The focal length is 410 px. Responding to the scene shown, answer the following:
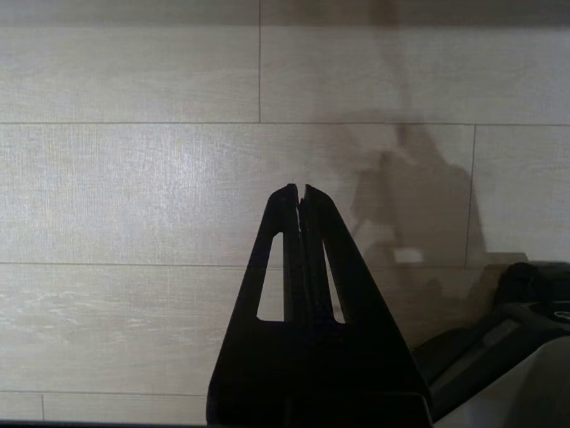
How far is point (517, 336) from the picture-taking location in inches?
14.25

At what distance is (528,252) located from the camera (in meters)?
0.58

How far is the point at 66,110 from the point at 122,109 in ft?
0.26

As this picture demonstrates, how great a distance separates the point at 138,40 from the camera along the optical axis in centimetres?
53.5

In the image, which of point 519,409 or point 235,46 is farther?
point 235,46

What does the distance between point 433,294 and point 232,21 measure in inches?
18.02

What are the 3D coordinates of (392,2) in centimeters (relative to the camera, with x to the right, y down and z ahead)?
(13.7, -27.0, 53.5)

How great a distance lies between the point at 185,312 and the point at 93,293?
13.5 cm

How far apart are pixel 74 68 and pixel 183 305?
1.166ft

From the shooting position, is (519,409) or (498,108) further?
(498,108)

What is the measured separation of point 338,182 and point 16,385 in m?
0.56

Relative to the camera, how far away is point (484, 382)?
35.2 cm

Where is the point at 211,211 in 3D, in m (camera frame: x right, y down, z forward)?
(-0.101, -0.004, 0.564)

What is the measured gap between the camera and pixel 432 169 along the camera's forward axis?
56.4 centimetres

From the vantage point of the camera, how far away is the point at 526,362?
1.121 feet

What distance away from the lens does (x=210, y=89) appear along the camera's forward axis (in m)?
0.55

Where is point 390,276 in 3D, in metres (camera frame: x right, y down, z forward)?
(0.146, 0.087, 0.582)

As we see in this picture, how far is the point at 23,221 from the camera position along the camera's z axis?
1.841 ft

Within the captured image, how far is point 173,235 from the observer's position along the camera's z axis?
56.8cm

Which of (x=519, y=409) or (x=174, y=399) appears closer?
(x=519, y=409)

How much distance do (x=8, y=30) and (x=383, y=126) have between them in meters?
0.52
